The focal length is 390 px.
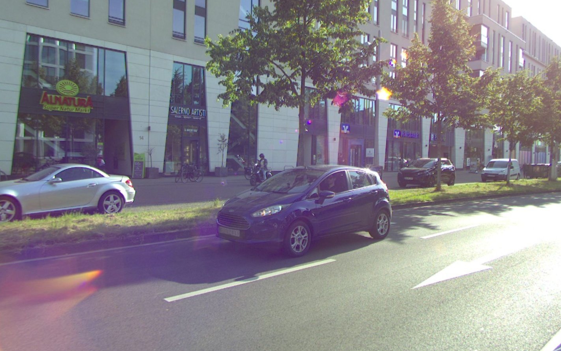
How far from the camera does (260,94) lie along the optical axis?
11.1 meters

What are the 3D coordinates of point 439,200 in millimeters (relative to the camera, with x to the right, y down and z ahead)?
(6041, 897, 15694)

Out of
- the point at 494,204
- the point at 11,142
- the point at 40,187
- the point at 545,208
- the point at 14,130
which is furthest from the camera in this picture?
the point at 14,130

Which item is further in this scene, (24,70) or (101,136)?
(101,136)

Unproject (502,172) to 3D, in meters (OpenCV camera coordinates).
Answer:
(16.47, -0.27, 30.81)

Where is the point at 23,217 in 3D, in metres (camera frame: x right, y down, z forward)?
(-5.34, 0.84, 7.77)

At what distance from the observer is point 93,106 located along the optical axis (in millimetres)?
20091

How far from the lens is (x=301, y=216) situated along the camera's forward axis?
6479 millimetres

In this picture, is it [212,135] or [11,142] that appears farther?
[212,135]

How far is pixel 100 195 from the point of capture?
381 inches

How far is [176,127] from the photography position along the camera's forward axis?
29833 millimetres

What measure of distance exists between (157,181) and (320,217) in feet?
48.4

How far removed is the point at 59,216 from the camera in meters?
8.25

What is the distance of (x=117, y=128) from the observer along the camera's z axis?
24.1 m

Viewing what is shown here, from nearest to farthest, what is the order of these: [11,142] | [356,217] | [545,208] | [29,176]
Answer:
[356,217], [29,176], [545,208], [11,142]

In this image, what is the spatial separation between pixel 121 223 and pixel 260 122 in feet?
69.7

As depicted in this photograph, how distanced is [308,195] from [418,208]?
8073mm

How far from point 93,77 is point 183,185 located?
8.06m

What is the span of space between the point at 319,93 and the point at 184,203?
5609mm

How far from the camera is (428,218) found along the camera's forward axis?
36.0ft

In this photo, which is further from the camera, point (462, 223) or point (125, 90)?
point (125, 90)

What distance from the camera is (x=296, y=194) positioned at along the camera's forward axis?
21.6ft

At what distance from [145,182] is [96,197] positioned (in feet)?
31.9
